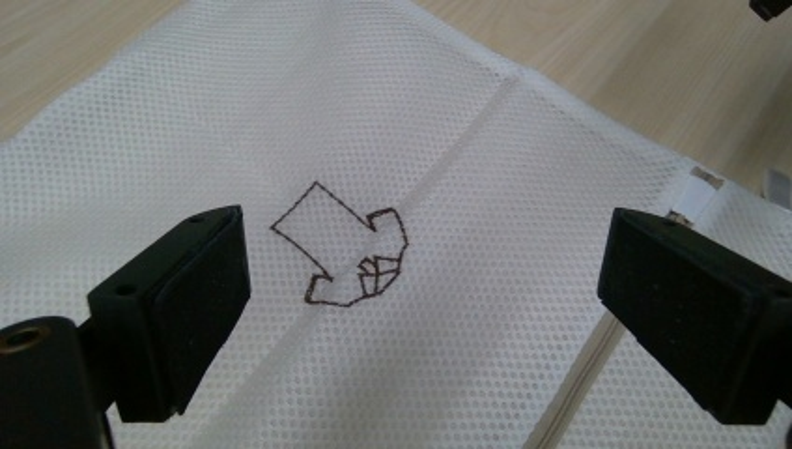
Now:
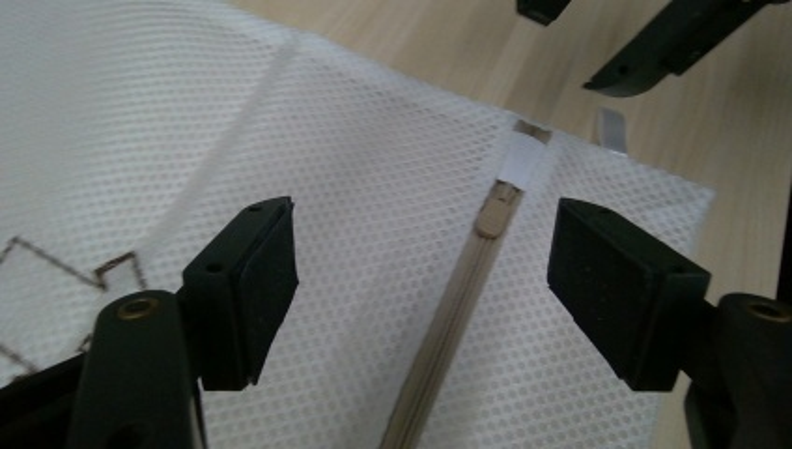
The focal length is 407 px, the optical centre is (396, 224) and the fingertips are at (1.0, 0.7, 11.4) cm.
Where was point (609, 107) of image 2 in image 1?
[776, 169]
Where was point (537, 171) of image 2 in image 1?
[706, 209]
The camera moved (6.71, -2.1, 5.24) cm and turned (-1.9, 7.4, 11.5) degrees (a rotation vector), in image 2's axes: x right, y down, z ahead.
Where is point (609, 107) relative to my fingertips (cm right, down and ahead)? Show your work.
Same point in image 1: (776, 169)
Lens distortion: small
With the camera's turn undone = (776, 169) rotated by (1.9, -7.4, -11.5) degrees = (673, 98)
Parallax in x = 673 - 609 = 64 px
Pixels from centre = 673 - 396 = 277 px
Depth = (focal length * move right - pixels from centre * move ahead) / parallax = (407 * 6.71 - 277 * 5.24) / 64 = (2730.97 - 1451.48) / 64 = 1279.49 / 64 = 20.0 cm
Right of the camera = (x - centre x) * depth / focal length = (609 - 396) * 20.0 / 407 = 10.5 cm
Down from the camera = (y - centre y) * depth / focal length = (107 - 224) * 20.0 / 407 = -5.7 cm
Offset = (right, down, depth) - fingertips = (10.5, -5.7, 20.0) - (1.0, 0.7, 11.4) = (9.5, -6.4, 8.6) cm
Between the fingers? no
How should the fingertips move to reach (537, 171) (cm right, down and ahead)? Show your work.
Same point in image 1: (706, 209)
Lens distortion: small
With the camera's turn undone = (706, 209) rotated by (1.9, -7.4, -11.5) degrees = (622, 146)
Parallax in x = 622 - 537 = 85 px
Pixels from centre = 622 - 396 = 226 px
Depth = (focal length * move right - pixels from centre * move ahead) / parallax = (407 * 6.71 - 226 * 5.24) / 85 = (2730.97 - 1184.24) / 85 = 1546.73 / 85 = 18.2 cm
Right of the camera = (x - centre x) * depth / focal length = (537 - 396) * 18.2 / 407 = 6.3 cm
Down from the camera = (y - centre y) * depth / focal length = (171 - 224) * 18.2 / 407 = -2.4 cm
Offset = (right, down, depth) - fingertips = (6.3, -2.4, 18.2) - (1.0, 0.7, 11.4) = (5.3, -3.1, 6.8) cm
Between the fingers? no
